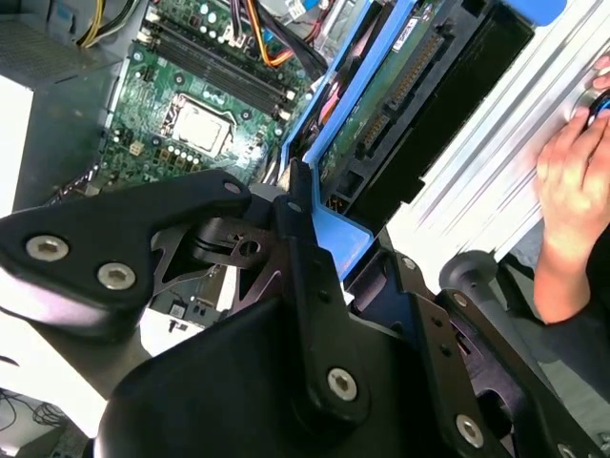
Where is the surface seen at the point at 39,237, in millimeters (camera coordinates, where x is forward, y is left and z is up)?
(65, 46, -2)

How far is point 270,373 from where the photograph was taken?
0.07m

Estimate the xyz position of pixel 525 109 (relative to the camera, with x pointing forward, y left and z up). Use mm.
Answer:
(418, -248, 131)

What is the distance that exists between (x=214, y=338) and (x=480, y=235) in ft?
1.65

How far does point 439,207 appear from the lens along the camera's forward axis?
1.576 ft

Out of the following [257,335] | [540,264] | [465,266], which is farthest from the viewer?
[540,264]

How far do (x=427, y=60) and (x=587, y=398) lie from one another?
2826mm

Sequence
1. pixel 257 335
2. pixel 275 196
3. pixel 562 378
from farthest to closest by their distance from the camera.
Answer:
pixel 562 378, pixel 275 196, pixel 257 335

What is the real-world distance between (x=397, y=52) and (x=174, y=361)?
111 mm

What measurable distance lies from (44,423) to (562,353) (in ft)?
7.63

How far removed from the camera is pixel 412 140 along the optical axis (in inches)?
4.76

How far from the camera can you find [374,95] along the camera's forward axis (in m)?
0.12

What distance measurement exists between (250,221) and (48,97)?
10.00 inches

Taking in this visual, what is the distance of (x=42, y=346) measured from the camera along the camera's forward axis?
0.06 meters

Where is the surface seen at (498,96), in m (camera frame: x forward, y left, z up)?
(0.412, -0.215, 0.143)

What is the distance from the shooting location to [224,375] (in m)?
0.06

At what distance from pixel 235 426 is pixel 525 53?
463 mm

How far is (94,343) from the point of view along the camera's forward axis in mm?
65

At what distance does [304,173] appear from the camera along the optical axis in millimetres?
145

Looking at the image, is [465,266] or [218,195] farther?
[465,266]

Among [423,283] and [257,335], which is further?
[423,283]

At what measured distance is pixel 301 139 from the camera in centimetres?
19.5

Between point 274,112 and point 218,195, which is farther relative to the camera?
point 274,112
